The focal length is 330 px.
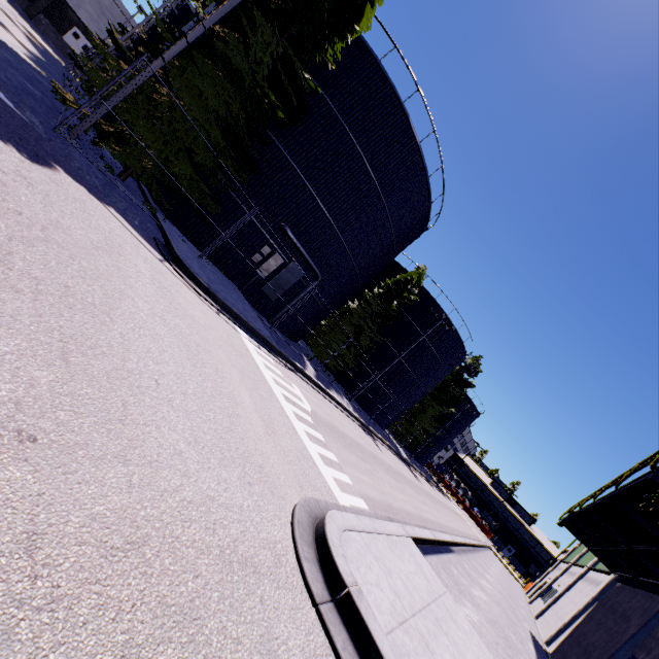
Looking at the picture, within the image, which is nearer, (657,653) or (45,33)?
(657,653)

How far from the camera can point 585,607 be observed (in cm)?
1641

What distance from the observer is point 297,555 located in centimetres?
385

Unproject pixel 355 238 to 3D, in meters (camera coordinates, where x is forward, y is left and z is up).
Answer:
(18.55, -1.48, 5.13)

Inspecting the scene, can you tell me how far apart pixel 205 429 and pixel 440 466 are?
86988mm

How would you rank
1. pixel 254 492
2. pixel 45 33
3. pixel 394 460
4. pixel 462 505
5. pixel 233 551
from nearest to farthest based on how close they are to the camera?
1. pixel 233 551
2. pixel 254 492
3. pixel 394 460
4. pixel 45 33
5. pixel 462 505

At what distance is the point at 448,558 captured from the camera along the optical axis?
44.6ft

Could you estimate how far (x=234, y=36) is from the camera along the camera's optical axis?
1105 cm

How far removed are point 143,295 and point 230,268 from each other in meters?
10.6

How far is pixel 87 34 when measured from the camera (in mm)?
47688

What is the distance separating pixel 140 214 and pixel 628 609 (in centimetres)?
2298

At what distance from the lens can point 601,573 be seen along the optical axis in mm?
19656

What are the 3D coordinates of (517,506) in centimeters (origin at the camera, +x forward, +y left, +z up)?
(7550, -4306, -4046)

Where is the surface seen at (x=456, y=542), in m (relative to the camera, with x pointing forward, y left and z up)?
(15.89, -6.13, -10.25)

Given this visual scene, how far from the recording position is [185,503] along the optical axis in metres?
2.99

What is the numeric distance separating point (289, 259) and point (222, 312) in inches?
302

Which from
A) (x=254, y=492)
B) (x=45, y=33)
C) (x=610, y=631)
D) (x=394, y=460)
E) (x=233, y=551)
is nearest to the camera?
(x=233, y=551)

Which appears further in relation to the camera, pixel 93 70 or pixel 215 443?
pixel 93 70

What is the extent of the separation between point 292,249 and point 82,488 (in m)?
15.6

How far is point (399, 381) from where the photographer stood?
32656mm

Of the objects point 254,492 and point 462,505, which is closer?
point 254,492

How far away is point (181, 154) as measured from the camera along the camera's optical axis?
11617mm

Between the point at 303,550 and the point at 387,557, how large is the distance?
253cm
